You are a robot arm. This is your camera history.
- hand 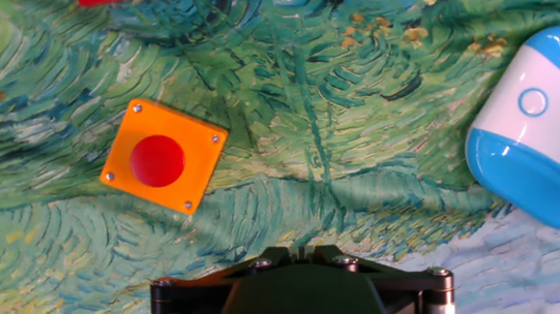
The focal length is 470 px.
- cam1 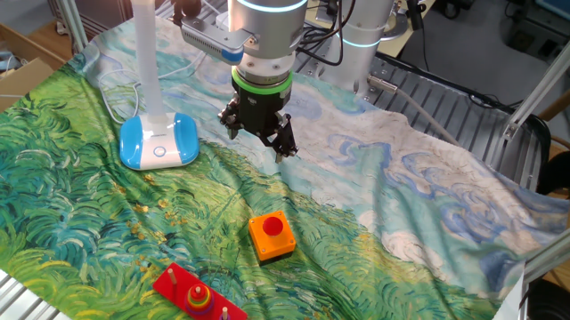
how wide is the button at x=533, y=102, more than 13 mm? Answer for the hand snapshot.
Yes.

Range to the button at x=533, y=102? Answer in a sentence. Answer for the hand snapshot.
Along the camera's viewing axis, the button at x=533, y=102 is 425 mm out.

